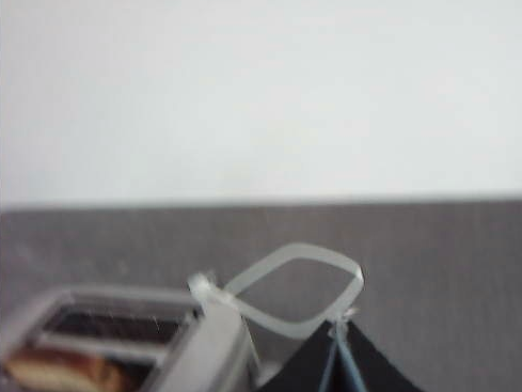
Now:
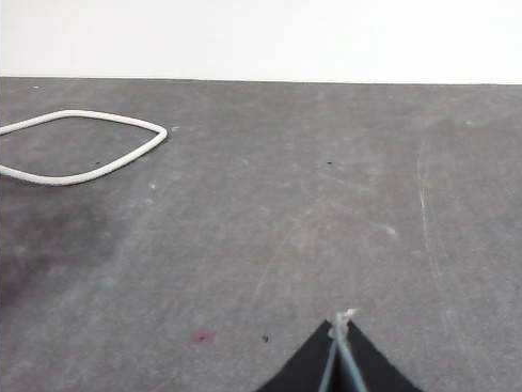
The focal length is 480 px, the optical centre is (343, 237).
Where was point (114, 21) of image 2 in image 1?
[326, 164]
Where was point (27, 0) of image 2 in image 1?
[267, 154]
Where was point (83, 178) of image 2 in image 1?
hidden
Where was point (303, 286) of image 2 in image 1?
out of view
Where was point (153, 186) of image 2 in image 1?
hidden
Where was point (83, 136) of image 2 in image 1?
[315, 277]
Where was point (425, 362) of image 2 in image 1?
out of view
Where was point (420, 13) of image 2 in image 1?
out of view
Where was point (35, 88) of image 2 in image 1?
[274, 216]
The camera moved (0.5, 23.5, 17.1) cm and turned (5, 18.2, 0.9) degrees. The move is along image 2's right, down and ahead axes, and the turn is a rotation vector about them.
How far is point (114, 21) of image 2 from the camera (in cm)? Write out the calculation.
Match in image 1: (326, 164)
Lens distortion: small
Without the rotation = (326, 164) rotated by (-5, -18.2, -0.9) degrees = (166, 205)
Disparity in y = 205 - 21 = 184 px
Pixels from centre = 205 - 237 = -32 px
Depth = (focal length × move down - pixels from centre × move ahead) / disparity = (480 × 23.5 - (-32) × 17.1) / 184 = (11280 - (-547.2)) / 184 = 11827.2 / 184 = 64.3 cm
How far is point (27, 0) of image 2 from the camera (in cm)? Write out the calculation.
Match in image 1: (267, 154)
Lens distortion: small
Without the rotation = (267, 154) rotated by (-5, -18.2, -0.9) degrees = (97, 193)
Disparity in y = 193 - 0 = 193 px
Pixels from centre = 193 - 237 = -44 px
Depth = (focal length × move down - pixels from centre × move ahead) / disparity = (480 × 23.5 - (-44) × 17.1) / 193 = (11280 - (-752.4)) / 193 = 12032.4 / 193 = 62.3 cm
